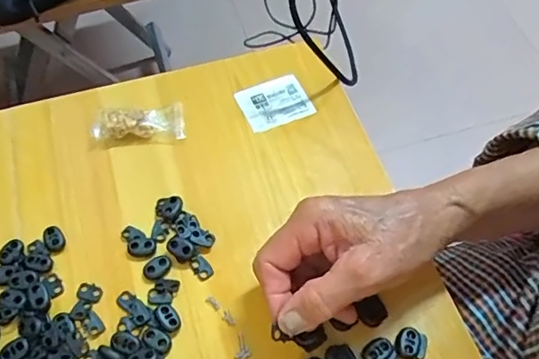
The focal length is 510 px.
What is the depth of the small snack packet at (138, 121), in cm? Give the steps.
Edges: (92, 126), (185, 122)
Physical size ≈ 8.0 cm
Apparent size = sqrt((185 - 92)^2 + (126 - 122)^2) = 93 px
Distance = focal length * physical size / apparent size = 510 * 8.0 / 93 = 43.9 cm
